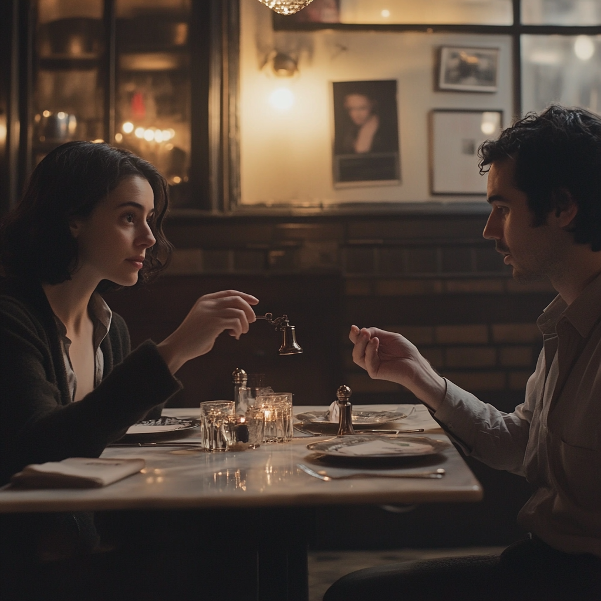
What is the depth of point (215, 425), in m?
1.462
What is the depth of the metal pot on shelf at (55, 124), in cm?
406.2
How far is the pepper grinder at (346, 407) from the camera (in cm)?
161.7
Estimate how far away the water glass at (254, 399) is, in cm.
176.3
